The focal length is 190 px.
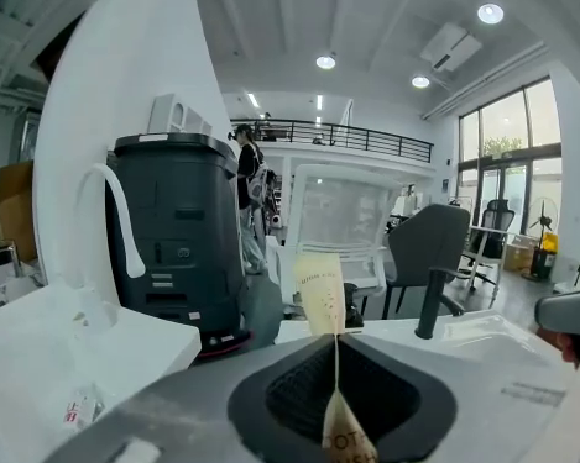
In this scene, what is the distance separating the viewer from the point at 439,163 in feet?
13.574

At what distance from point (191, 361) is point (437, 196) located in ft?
19.801

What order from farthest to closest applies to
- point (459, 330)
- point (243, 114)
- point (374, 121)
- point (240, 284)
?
point (243, 114) > point (374, 121) > point (240, 284) > point (459, 330)

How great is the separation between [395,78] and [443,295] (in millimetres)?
6088

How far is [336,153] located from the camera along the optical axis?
4676 millimetres

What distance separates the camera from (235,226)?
101.4 cm

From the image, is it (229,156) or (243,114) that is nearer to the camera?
(229,156)

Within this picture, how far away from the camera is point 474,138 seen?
120.98 inches

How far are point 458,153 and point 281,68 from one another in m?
5.360

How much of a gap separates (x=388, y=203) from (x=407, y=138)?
5.380 meters

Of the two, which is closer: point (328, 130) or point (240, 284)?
point (240, 284)

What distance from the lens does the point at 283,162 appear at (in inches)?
196.80

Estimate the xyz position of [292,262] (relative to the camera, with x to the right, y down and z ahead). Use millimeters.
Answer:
(8, 117, 706)

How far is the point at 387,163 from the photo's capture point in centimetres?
449.1

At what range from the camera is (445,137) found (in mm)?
3825

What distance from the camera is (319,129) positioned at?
5005 millimetres

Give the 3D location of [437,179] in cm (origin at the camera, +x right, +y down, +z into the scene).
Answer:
(415.7, -158.5, 427.2)

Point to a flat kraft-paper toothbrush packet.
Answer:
(323, 290)
